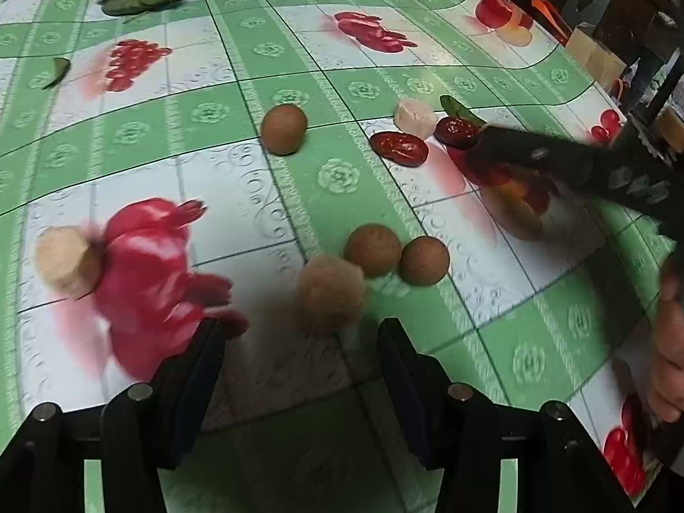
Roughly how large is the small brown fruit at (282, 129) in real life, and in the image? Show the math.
Physical size ~ 2.6 cm
Opposite edges: (276, 154), (289, 103)
Apparent size = sqrt((289 - 276)**2 + (154 - 103)**2) = 53 px
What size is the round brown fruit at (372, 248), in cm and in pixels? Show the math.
Physical size ~ 2.1 cm
Opposite edges: (353, 232), (394, 266)
Apparent size = sqrt((394 - 353)**2 + (266 - 232)**2) = 53 px
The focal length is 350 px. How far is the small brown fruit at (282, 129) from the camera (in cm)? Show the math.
Depth = focal length * physical size / apparent size = 350 * 2.6 / 53 = 17.2 cm
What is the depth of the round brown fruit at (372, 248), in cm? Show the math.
Depth = focal length * physical size / apparent size = 350 * 2.1 / 53 = 13.9 cm
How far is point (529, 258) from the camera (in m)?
0.15
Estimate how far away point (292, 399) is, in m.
0.11
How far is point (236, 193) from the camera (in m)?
0.16
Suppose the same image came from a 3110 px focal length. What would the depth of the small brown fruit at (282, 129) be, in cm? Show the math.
Depth = focal length * physical size / apparent size = 3110 * 2.6 / 53 = 152.6 cm
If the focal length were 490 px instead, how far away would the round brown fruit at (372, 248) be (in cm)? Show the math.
Depth = focal length * physical size / apparent size = 490 * 2.1 / 53 = 19.4 cm
